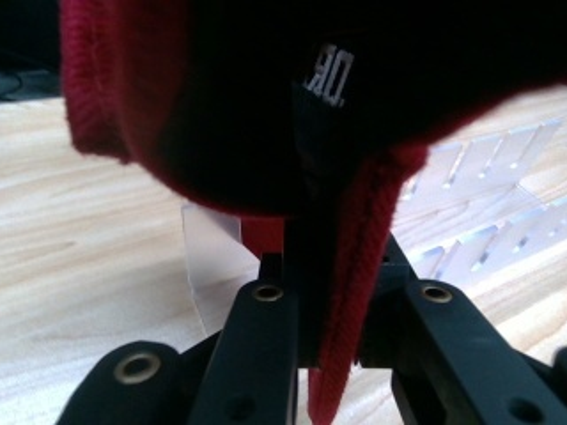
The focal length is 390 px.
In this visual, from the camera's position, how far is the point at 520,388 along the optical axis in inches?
2.01

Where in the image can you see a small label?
(333, 75)

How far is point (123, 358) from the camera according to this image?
5.9 centimetres

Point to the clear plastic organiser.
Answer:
(500, 213)

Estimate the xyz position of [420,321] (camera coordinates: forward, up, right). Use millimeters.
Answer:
(66, -19, 24)

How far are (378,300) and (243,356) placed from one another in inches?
1.29

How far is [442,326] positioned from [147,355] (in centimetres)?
4.8

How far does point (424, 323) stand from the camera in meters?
0.065

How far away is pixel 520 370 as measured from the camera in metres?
0.054

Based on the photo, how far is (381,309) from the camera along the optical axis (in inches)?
3.08

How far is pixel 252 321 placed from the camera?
6.6 centimetres

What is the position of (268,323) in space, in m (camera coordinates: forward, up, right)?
(0.065, -0.019, -0.003)

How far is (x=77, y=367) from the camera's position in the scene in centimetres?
21.4

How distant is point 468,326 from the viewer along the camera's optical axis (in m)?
0.064

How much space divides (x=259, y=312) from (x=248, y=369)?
14 millimetres
